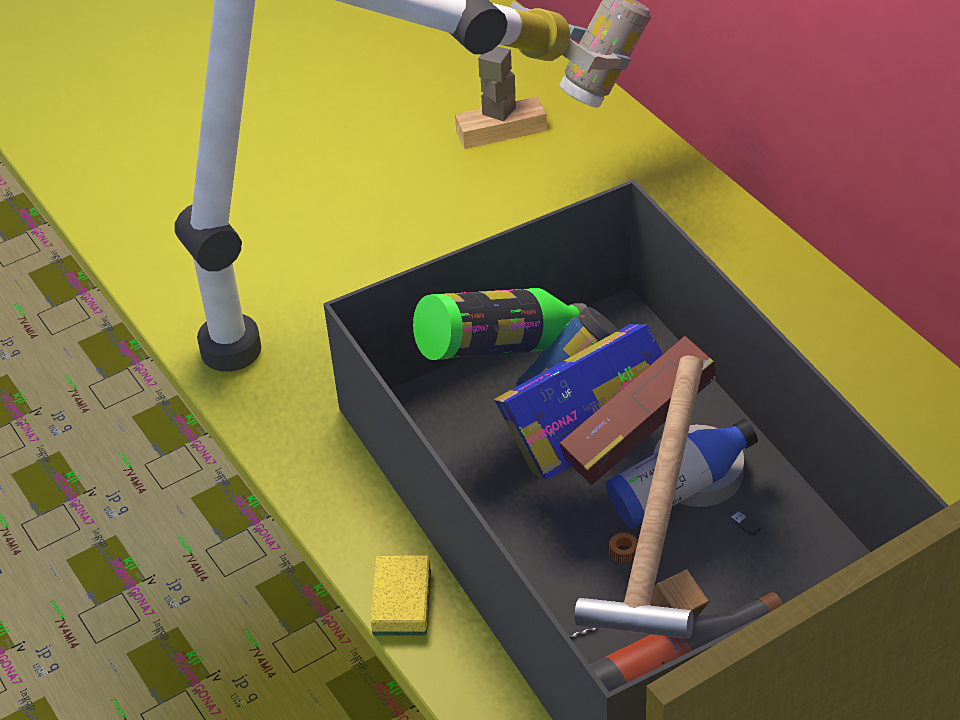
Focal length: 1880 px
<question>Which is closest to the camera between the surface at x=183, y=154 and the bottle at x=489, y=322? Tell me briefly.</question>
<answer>Going with the bottle at x=489, y=322.</answer>
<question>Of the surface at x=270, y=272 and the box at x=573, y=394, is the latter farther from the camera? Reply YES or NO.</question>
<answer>NO</answer>
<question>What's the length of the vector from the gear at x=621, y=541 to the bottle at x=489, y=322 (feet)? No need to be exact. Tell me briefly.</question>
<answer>Looks like 1 ft.</answer>
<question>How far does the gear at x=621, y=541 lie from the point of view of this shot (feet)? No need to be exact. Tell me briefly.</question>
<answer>Estimated at 7 ft.</answer>
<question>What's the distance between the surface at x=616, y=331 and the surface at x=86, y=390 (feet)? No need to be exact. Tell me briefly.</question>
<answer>Approximately 5 ft.</answer>
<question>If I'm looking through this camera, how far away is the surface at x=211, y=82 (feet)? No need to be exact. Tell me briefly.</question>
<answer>Around 7 ft.</answer>
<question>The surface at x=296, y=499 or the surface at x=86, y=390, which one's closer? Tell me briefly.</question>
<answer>I'd say the surface at x=296, y=499.</answer>
